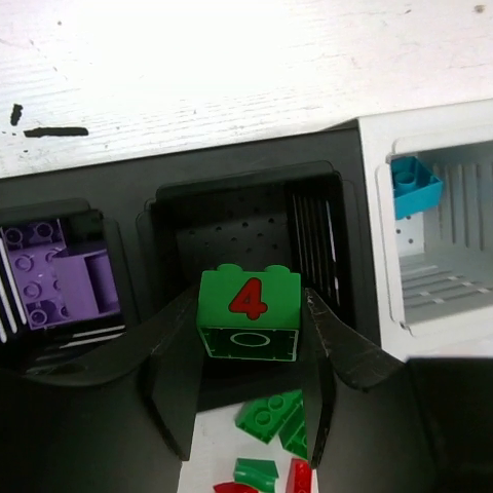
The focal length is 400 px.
If this photo were rotated a quarter turn clockwise, which part would the purple lego at 83,271 end up in, bottom or top?
A: top B: bottom
A: top
Would the test x < width / 2 evaluate to true for the purple lego at 83,271?
A: yes B: no
A: yes
